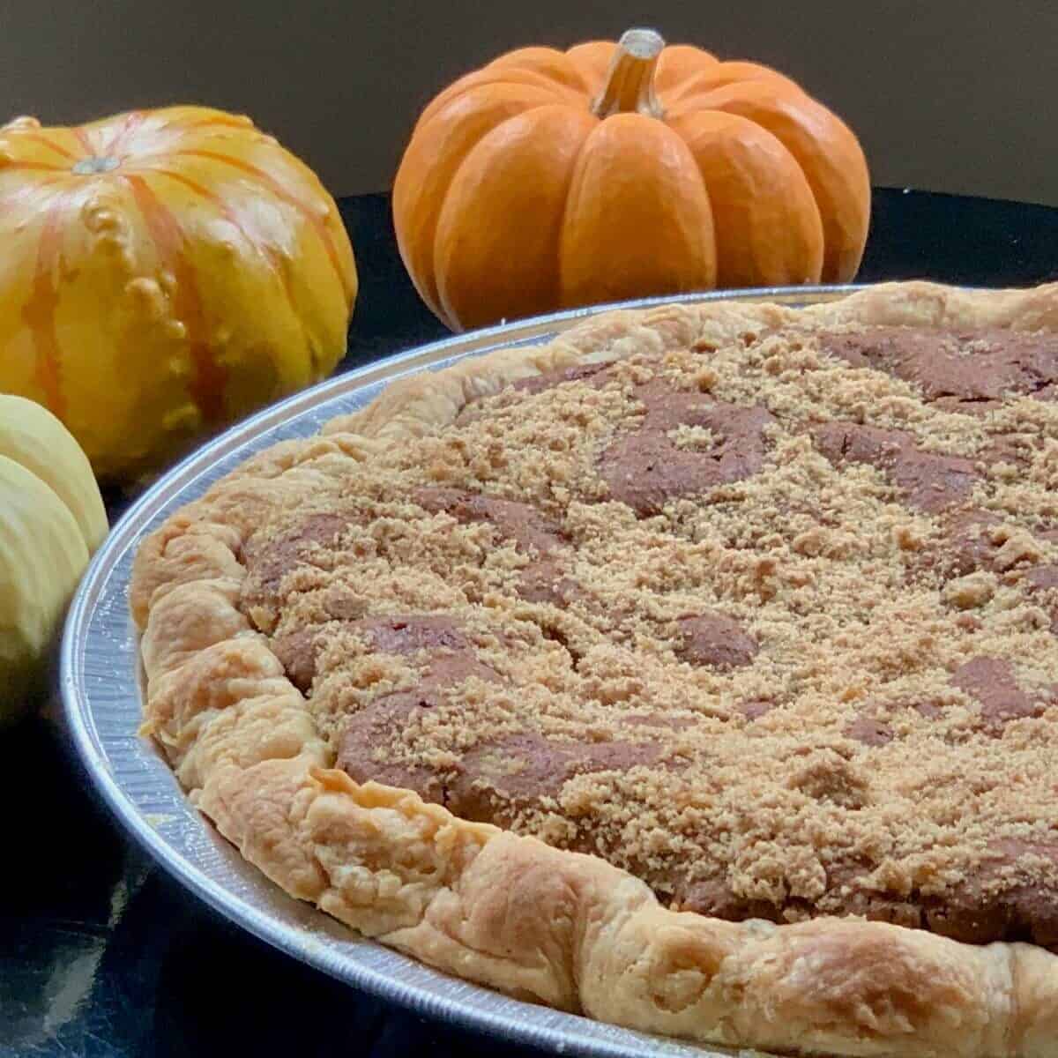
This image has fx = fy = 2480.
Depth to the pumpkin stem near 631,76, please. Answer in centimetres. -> It's about 48.6 cm away.
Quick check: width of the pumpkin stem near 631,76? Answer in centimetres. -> Close to 0.9 cm.
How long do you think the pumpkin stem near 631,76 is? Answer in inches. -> Approximately 0.7 in.
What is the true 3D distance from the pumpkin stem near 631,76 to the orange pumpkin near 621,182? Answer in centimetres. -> The distance is about 2.7 cm.
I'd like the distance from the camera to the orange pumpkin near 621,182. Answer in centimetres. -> About 47.2 cm from the camera.
